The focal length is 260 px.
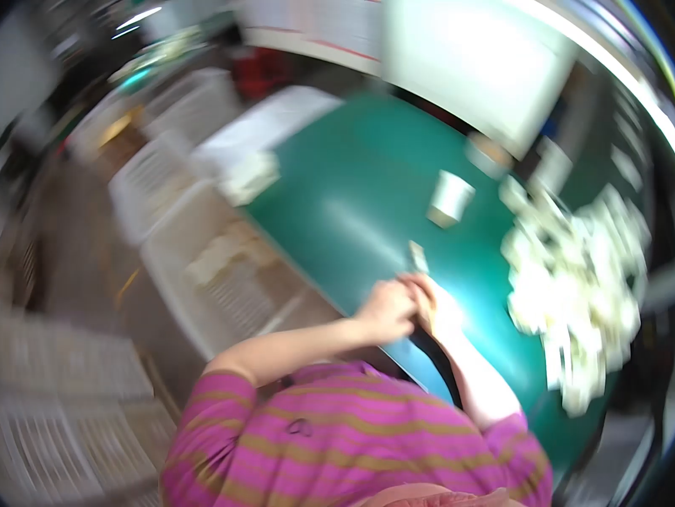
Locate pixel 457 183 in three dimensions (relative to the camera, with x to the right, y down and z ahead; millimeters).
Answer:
(249, -143, 480)

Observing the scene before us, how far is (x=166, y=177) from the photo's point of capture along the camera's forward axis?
99.6 cm

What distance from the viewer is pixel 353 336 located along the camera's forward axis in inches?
14.69

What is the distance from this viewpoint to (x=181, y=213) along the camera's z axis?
74.1cm

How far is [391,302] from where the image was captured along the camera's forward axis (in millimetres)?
416

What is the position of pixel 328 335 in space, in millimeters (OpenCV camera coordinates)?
(-13, 120, 368)

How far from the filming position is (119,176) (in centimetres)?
81.7

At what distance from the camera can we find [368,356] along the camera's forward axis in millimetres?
557

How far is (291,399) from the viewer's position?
26.1cm

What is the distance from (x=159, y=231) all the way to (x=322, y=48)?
2.769 ft

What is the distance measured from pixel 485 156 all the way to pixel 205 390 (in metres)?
0.747

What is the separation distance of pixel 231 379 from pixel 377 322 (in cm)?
23.2

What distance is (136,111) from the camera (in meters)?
0.999

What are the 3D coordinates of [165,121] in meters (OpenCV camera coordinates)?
(-0.985, -0.789, 1.122)

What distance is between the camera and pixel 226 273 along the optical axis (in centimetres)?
89.5
